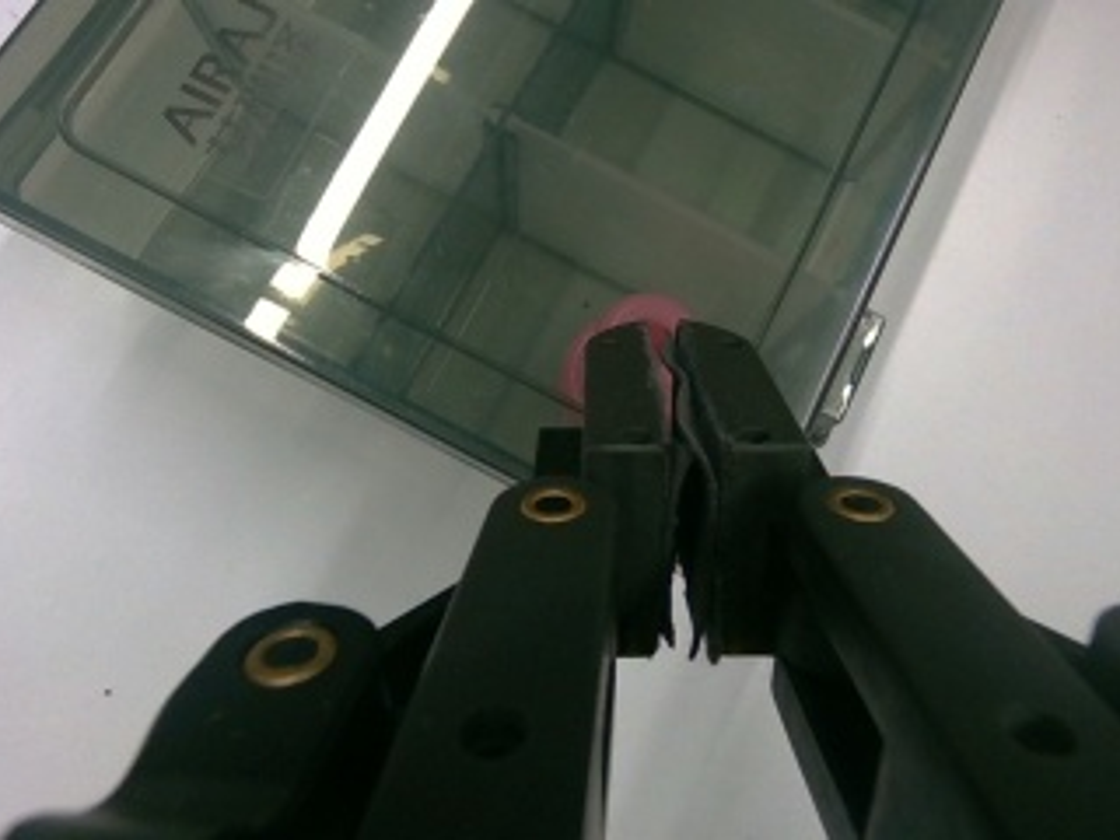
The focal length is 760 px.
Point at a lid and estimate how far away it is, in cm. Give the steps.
Location: (393, 183)
Endpoints: (43, 236), (890, 236)
Size in the image = 890 - 43 = 847 px
True size ≈ 12.9 cm
Depth = focal length · true size / size in the image = 760 · 12.9 / 847 = 11.6 cm
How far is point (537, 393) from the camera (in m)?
0.155
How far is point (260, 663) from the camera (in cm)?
6.1
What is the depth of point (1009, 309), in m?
0.171
